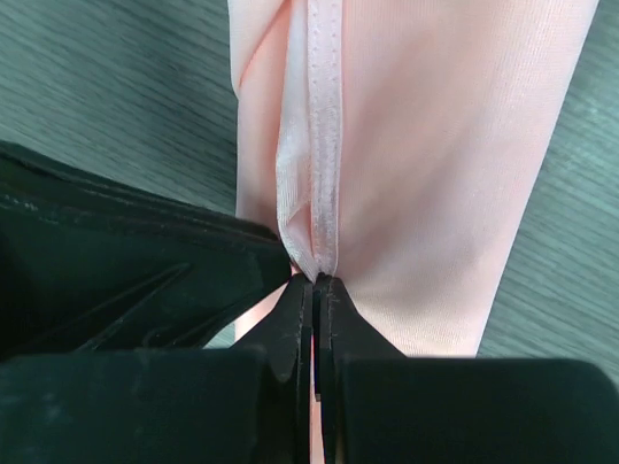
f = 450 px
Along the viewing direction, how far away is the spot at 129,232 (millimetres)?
103 mm.
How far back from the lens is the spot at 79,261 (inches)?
The camera is 3.9 in from the spot at 79,261.
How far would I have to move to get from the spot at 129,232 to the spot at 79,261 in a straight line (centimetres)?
Somewhere around 1.2 cm.
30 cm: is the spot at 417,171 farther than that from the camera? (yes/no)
No
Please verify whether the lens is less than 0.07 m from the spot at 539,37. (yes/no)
No
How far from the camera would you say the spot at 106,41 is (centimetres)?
13.6 cm, roughly.
